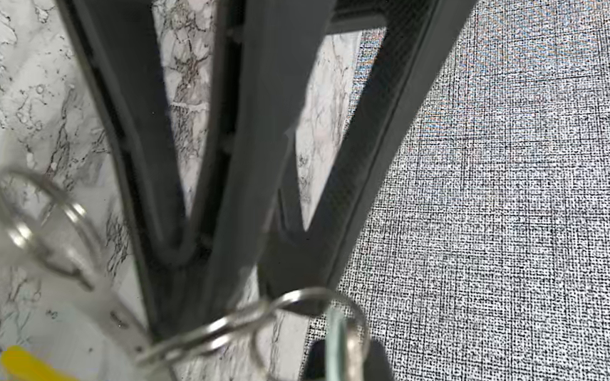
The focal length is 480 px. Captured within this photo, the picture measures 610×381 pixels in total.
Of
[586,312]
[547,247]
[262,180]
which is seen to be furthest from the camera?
[547,247]

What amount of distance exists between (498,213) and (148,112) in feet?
1.989

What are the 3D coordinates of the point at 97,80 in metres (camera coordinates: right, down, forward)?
(-0.038, -0.020, 0.092)

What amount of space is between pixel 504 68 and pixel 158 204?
704 millimetres

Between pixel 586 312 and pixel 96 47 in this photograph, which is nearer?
pixel 96 47

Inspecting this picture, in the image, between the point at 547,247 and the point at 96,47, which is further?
the point at 547,247

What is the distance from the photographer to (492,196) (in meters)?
0.634

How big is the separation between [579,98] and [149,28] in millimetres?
672

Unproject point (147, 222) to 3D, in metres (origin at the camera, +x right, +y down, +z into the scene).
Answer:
(-0.027, 0.004, 0.090)

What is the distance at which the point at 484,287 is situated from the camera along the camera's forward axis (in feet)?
1.988

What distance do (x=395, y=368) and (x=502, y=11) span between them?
20.57 inches

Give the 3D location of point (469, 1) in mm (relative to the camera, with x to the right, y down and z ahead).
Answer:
(37, -39, 97)

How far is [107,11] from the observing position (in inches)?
3.53

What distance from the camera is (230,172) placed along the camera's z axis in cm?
7.6

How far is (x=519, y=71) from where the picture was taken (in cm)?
67.2

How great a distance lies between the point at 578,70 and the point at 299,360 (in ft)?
1.713

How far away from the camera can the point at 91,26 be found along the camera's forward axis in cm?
8.9

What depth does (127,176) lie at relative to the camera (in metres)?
0.091

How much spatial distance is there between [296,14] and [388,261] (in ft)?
2.068

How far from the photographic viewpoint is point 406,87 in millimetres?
96

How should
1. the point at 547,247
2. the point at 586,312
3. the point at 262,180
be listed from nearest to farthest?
1. the point at 262,180
2. the point at 586,312
3. the point at 547,247

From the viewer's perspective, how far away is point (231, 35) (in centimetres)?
7.0
